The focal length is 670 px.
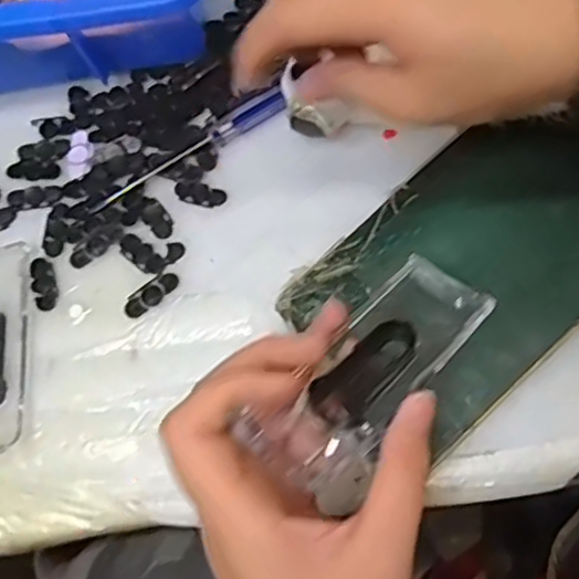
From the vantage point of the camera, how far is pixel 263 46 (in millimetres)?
244

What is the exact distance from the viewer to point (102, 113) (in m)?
0.407

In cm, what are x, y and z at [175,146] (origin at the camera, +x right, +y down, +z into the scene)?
(-6.1, -8.2, 38.8)

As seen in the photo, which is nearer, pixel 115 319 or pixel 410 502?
pixel 410 502

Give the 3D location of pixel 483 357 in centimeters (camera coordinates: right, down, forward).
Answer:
(9.0, 3.1, 29.9)

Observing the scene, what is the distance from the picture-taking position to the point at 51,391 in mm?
357

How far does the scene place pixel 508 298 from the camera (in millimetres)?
307

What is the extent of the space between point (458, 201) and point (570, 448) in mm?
127

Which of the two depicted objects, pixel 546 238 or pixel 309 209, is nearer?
pixel 546 238

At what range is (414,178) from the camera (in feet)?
1.082

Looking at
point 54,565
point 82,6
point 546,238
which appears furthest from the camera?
point 54,565

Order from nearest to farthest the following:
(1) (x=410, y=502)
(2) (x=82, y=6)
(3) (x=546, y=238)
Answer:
1. (1) (x=410, y=502)
2. (3) (x=546, y=238)
3. (2) (x=82, y=6)

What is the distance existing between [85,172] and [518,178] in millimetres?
238

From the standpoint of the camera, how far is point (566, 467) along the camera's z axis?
295 millimetres

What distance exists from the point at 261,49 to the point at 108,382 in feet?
0.613

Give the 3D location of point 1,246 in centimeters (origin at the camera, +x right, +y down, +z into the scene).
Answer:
(-14.7, -2.5, 38.8)

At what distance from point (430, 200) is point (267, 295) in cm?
9.7

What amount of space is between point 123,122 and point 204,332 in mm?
138

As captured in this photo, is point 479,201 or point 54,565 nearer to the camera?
point 479,201

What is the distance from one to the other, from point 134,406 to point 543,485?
19.8 centimetres

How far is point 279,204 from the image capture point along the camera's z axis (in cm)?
36.6

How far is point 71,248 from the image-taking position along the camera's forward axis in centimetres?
38.2

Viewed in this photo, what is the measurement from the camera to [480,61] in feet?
0.722
